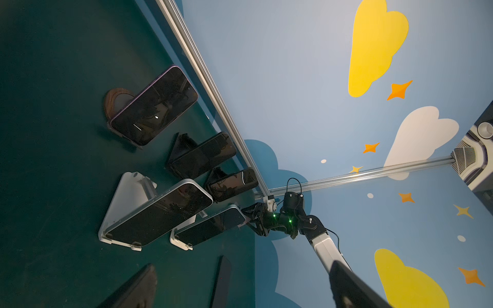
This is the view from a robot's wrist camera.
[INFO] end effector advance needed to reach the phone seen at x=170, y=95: 0.24 meters
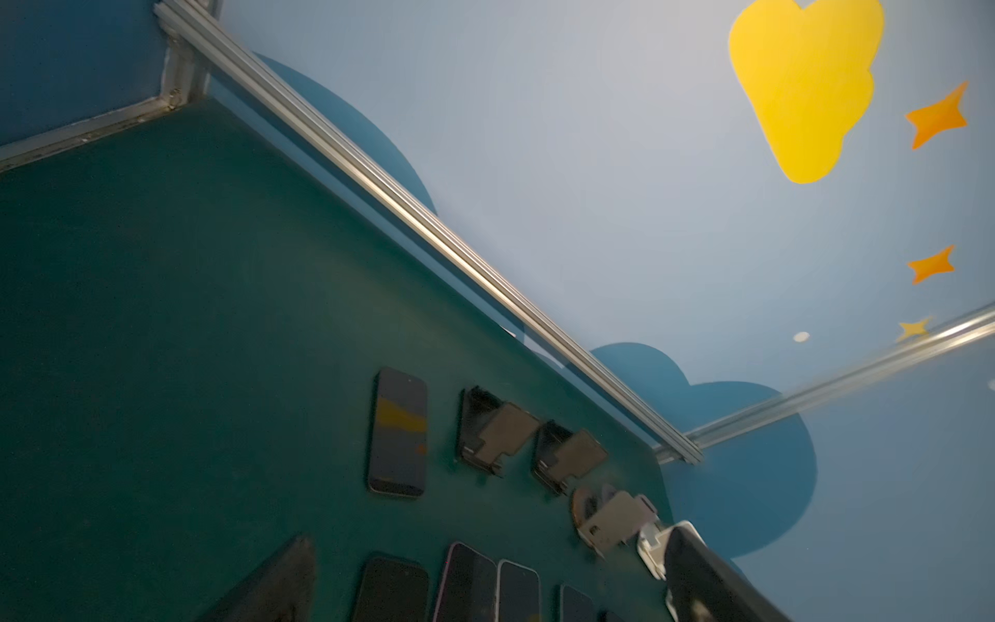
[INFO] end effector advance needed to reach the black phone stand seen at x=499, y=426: 0.28 meters
